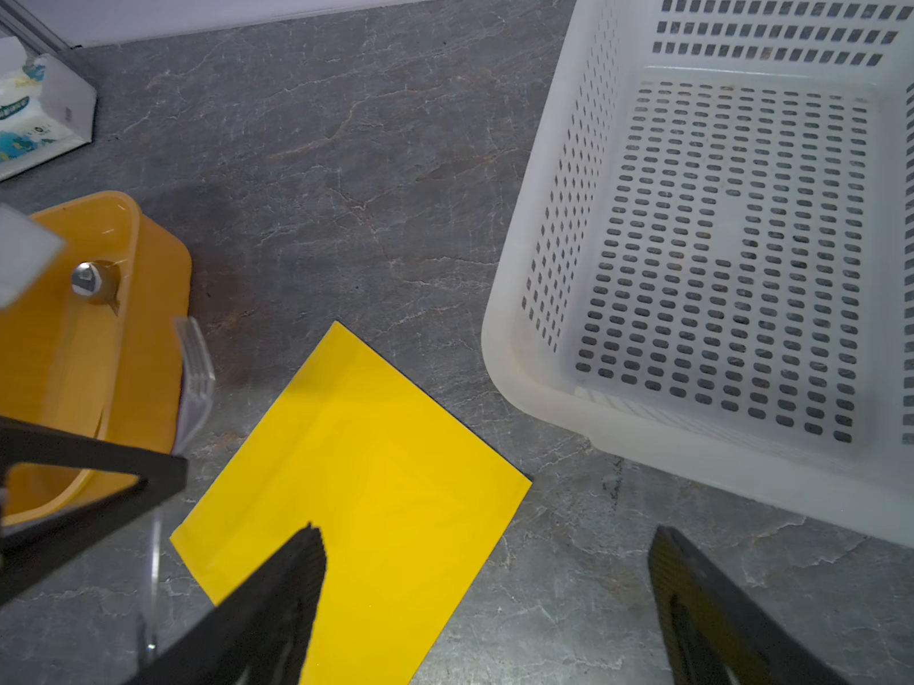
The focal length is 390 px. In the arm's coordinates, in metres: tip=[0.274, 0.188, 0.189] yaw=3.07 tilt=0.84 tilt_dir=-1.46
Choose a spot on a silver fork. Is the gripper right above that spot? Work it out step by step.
Silver fork: pixel (196, 403)
Where the gripper would land: (534, 505)
Gap right in the picture ≈ -0.284 m
Gap up in the picture ≈ 0.074 m
Picture right, in the arm's axes = (cos(yaw), sin(yaw)) = (cos(3.07), sin(3.07)) = (-0.997, 0.072)
Picture up, in the arm's axes = (-sin(yaw), cos(yaw)) = (-0.072, -0.997)
Move = gap right × picture right + gap up × picture up = -0.284 × (-0.997, 0.072) + 0.074 × (-0.072, -0.997) = (0.278, -0.094) m
Target = tip + move = (0.274, 0.188) + (0.278, -0.094) = (0.552, 0.094) m
Length of the move = √(0.278² + (-0.094)²) = 0.293 m
Lined up (within 0.02 m)? 0.293 ≥ 0.02, so no
